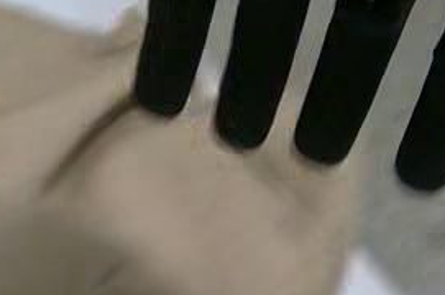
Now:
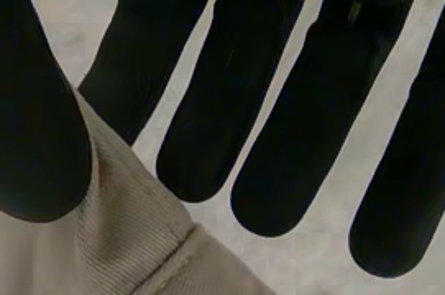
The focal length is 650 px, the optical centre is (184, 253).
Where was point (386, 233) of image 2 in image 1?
moved
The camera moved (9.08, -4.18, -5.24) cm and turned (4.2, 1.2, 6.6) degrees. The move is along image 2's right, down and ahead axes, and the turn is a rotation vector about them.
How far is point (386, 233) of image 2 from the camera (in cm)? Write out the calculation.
Match in image 1: it moved, so can't triangulate
Depth by eye ≈ 12.3 cm
